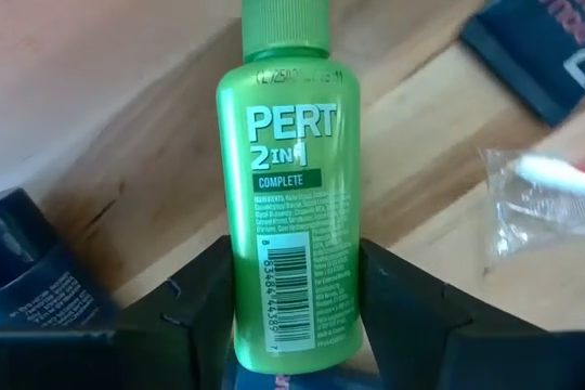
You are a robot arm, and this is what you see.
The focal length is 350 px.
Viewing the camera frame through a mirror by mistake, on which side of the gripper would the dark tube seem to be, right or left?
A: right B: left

A

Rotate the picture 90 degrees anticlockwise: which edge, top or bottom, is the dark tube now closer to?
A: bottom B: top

A

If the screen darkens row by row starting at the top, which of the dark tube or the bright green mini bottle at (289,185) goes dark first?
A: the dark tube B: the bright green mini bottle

B

